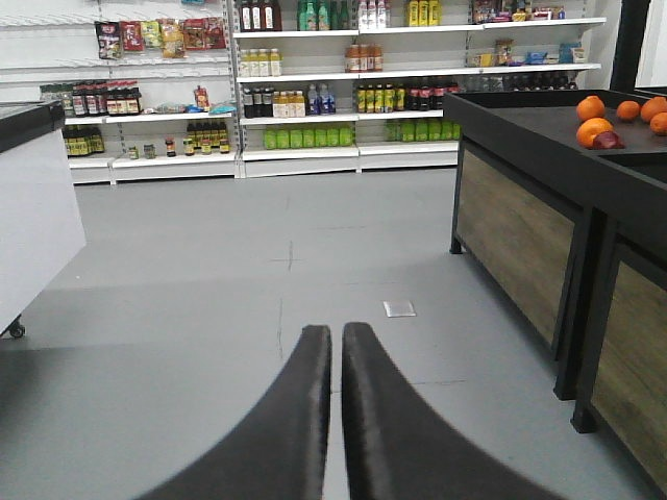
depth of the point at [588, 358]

approximately 1321 millimetres

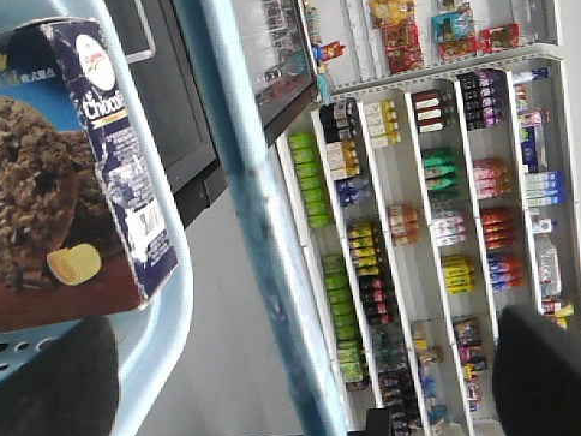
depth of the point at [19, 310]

approximately 270 millimetres

